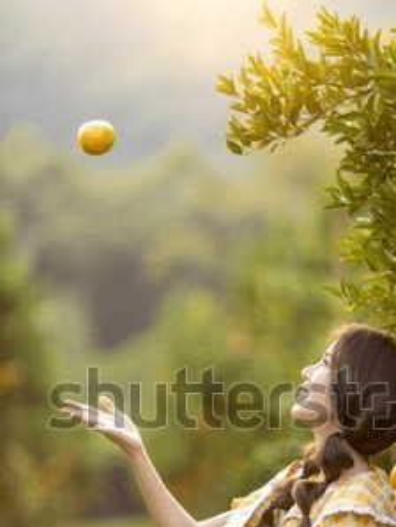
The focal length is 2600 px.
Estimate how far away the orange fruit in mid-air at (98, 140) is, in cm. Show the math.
Endpoints: (76, 138), (116, 138)
Real size ≈ 8.8 cm
Size in the image = 116 - 76 = 40 px
Depth = focal length × real size / size in the image = 2600 × 8.8 / 40 = 572.0 cm
